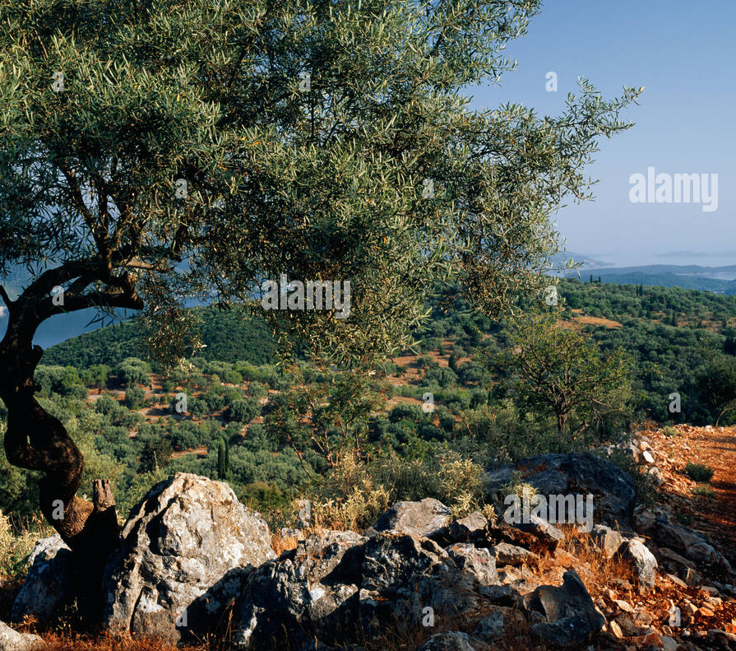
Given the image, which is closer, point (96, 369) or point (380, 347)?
point (380, 347)

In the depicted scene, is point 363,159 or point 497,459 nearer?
point 363,159

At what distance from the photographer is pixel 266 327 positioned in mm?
7961

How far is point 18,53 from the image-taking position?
5.70 meters

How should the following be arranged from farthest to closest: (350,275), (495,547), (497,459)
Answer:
(497,459)
(495,547)
(350,275)

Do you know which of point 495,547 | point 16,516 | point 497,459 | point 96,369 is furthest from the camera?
point 96,369

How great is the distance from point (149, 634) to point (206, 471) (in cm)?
2521

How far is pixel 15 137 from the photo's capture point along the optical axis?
193 inches

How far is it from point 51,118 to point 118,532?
632 centimetres

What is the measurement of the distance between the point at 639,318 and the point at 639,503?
57471 mm

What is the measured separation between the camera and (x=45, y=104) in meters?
5.42

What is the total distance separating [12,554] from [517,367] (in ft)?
48.4

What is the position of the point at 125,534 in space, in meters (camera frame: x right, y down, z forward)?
(-3.48, 3.00, 7.81)

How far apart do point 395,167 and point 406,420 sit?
23.8 meters

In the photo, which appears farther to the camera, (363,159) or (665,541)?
(665,541)

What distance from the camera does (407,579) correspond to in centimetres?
695

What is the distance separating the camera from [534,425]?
17.6 metres

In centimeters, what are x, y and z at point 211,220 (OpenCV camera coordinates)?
(-186, -124, 663)

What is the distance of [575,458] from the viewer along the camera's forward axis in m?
11.2

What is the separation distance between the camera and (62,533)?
821 cm

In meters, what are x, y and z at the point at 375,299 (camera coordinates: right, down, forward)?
(0.07, -0.30, 6.65)

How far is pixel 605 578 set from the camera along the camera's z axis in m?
7.47

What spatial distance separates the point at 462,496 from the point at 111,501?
6050mm
